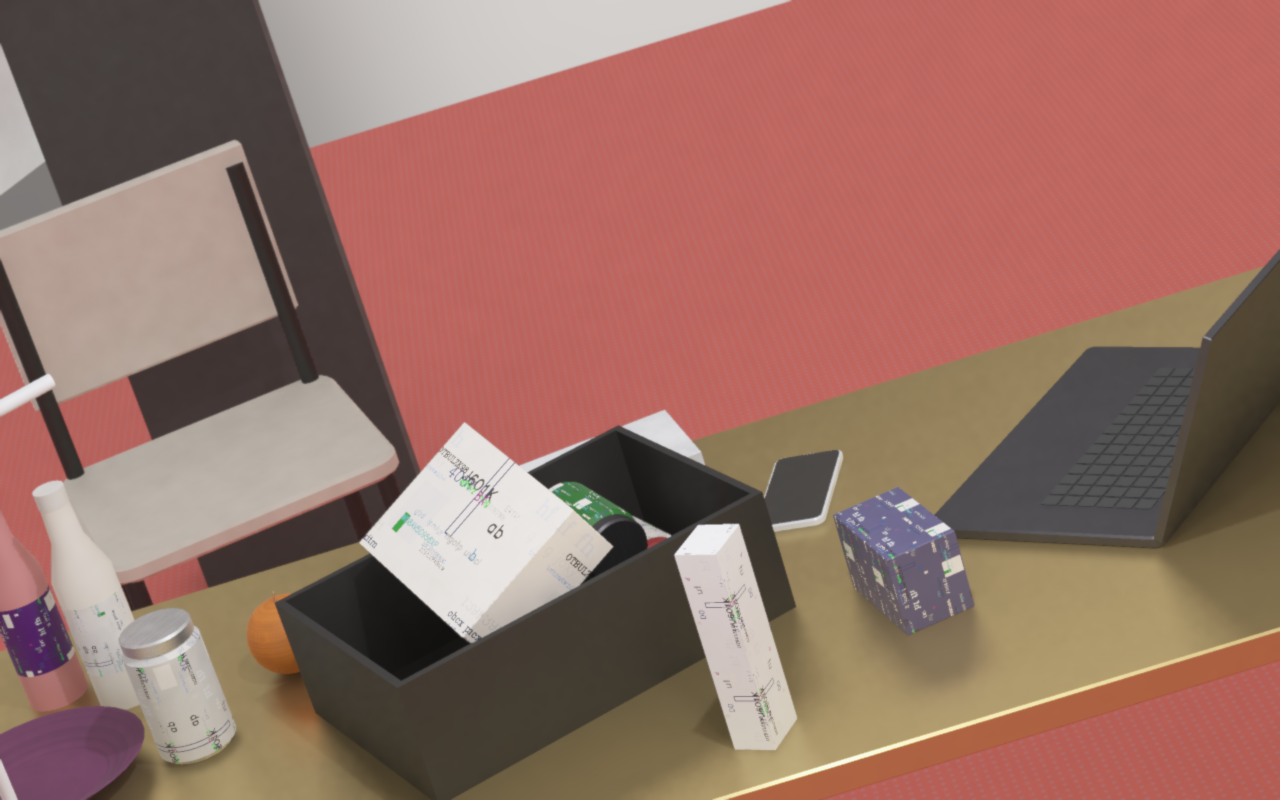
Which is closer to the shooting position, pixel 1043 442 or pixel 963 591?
pixel 963 591

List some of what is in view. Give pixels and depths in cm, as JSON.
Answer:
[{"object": "bottle", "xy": [87, 597], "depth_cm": 294.9}, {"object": "box", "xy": [904, 560], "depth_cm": 267.9}]

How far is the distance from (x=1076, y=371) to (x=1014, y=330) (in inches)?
88.93

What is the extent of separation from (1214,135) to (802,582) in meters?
3.21

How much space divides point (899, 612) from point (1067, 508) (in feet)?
0.70

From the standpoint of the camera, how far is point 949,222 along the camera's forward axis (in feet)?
19.11

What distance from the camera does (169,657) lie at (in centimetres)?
281.3

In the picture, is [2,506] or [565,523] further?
[2,506]

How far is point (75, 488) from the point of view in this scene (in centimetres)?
459.7

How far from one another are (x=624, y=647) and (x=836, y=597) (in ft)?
0.69

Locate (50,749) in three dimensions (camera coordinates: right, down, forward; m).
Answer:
(-0.560, 0.332, 2.952)

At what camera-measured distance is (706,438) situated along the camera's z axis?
3.19 m

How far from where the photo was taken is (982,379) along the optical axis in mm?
3130

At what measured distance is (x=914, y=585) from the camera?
2690 millimetres

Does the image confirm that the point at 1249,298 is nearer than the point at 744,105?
Yes

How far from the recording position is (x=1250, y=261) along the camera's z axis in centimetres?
529.0

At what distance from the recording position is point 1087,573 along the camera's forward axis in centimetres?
271.4

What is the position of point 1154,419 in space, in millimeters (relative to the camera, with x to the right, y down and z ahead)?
(482, 18, 2915)
